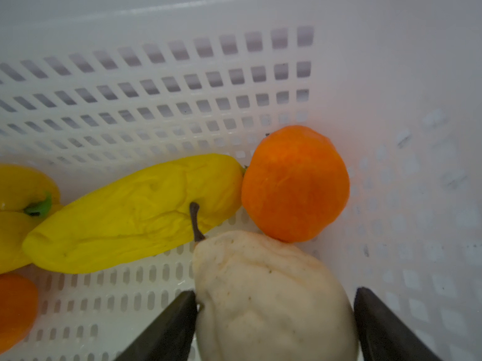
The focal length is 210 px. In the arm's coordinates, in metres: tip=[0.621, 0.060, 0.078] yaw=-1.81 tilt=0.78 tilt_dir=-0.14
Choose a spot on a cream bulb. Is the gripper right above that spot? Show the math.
Cream bulb: at (269, 330)
Spot straight below the gripper: (270, 299)
Offset right in the image ≈ 0.002 m
Offset up in the image ≈ -0.005 m
Image right, in the arm's axes = (cos(yaw), sin(yaw)) = (cos(-1.81), sin(-1.81)) = (-0.237, -0.972)
Image up, in the arm's axes = (-sin(yaw), cos(yaw)) = (0.972, -0.237)
Move = offset right × image right + offset up × image up = 0.002 × (-0.237, -0.972) + (-0.005) × (0.972, -0.237) = (-0.005, -0.001) m
Goal = tip + move = (0.621, 0.060) + (-0.005, -0.001) = (0.616, 0.059) m
Distance to move = √((-0.005)² + (-0.001)²) = 0.005 m
Lined up (within 0.02 m)? 0.005 < 0.02, so yes
